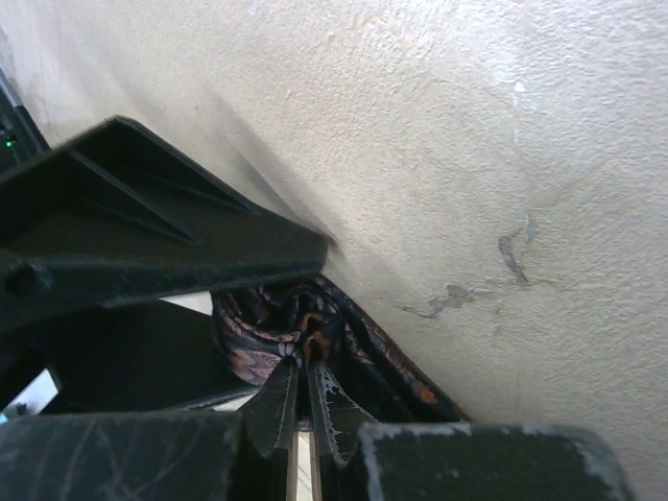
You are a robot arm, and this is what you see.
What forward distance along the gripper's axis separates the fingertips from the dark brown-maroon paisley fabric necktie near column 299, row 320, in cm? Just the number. 1.1
